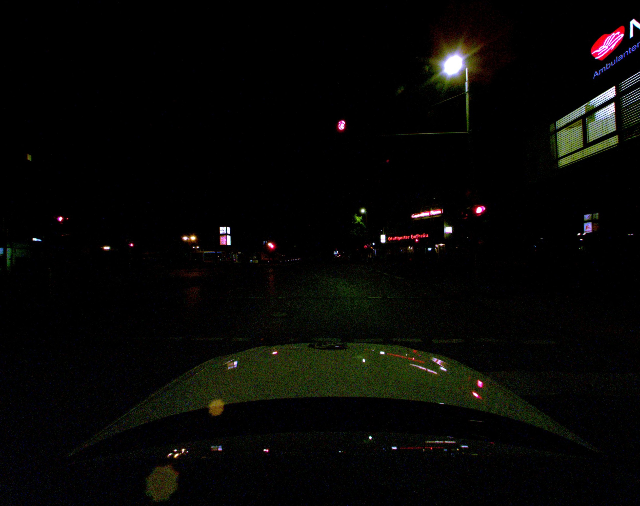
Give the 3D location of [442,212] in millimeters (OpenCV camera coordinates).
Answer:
(16182, -5326, 32739)

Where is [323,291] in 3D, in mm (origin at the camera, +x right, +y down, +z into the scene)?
(-31, 1575, 9488)

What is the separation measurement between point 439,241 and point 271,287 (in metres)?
31.6

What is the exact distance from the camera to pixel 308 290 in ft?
32.3

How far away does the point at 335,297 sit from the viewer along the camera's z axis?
26.7ft

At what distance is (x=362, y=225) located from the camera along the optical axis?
39.3 metres

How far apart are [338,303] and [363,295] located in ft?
5.70

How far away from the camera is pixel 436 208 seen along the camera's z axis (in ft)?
111

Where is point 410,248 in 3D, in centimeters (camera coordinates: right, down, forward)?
(1434, -52, 3971)

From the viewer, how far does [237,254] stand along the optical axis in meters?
53.1

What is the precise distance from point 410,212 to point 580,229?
24070 mm

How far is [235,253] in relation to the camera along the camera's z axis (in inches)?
2169

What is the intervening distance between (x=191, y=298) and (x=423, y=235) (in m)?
33.1

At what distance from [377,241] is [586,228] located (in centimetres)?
3803

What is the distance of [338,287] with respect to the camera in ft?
34.9

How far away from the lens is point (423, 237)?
3532 centimetres

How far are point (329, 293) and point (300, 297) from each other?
1236mm

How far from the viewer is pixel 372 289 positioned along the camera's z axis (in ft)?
33.2
